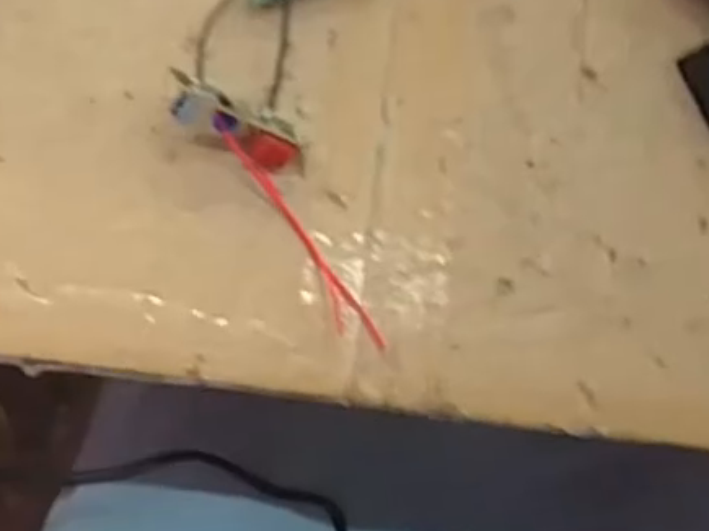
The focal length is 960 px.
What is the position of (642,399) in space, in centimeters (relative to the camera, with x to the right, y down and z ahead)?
(8.4, 4.1, 30.5)

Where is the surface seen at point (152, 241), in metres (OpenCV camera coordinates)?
(-0.059, -0.007, 0.274)

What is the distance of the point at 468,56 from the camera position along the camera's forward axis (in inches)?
12.11

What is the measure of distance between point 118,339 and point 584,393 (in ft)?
0.46

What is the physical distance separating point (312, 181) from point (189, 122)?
41mm

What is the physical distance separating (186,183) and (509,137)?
0.330 feet

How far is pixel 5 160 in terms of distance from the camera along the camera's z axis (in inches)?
10.39

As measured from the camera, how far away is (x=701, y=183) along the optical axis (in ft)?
1.07

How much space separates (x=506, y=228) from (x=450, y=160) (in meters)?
0.03

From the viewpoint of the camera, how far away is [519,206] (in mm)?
306

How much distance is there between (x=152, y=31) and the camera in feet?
0.93

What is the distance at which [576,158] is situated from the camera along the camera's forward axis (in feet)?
1.03

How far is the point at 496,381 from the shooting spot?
0.30 meters

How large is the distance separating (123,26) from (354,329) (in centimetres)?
11.4

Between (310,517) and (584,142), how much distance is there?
0.27 meters

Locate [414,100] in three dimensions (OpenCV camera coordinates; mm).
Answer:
(17, -50, 302)

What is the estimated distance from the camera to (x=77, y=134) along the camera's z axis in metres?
0.27

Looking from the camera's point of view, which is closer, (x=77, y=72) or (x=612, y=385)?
(x=77, y=72)

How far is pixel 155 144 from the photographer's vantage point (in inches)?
10.93
